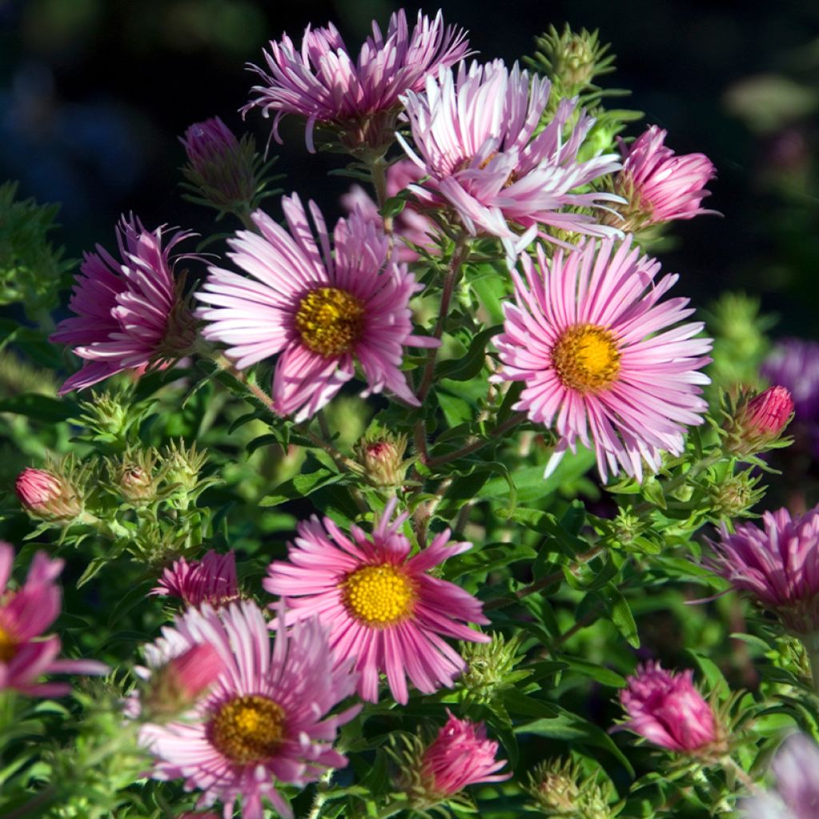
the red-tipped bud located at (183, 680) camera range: 249 mm
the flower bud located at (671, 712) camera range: 276 mm
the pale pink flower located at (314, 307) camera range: 292 mm
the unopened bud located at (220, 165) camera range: 313 mm
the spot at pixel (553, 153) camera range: 289 mm
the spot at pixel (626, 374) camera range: 301 mm
